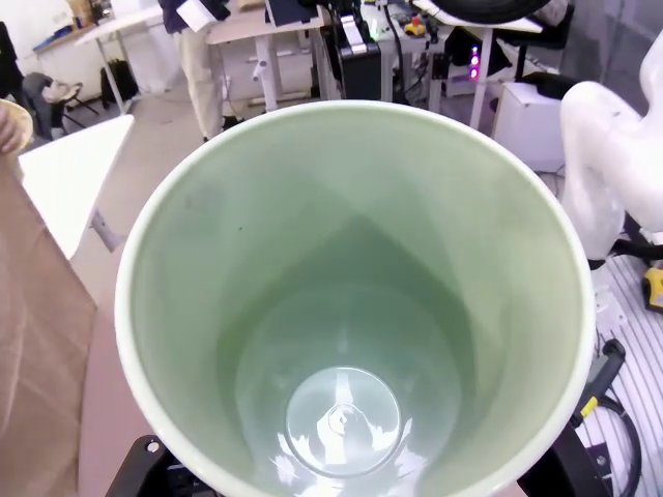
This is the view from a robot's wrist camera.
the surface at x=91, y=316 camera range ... 1.7 feet
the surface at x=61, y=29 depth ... 8.3 feet
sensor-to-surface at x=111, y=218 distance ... 6.6 feet
